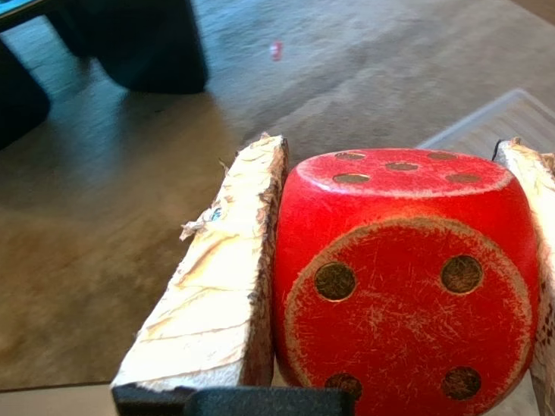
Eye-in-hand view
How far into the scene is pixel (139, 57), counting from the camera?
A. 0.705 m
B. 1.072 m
B. 1.072 m
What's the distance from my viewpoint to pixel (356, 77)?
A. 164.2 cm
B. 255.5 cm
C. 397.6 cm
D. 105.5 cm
D. 105.5 cm
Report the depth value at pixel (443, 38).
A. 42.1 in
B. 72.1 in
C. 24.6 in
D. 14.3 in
A. 42.1 in
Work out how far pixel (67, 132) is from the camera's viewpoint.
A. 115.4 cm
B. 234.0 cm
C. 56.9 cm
A. 115.4 cm
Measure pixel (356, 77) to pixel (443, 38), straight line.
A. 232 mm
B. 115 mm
A. 232 mm
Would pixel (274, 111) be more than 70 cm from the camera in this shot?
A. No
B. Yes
B. Yes
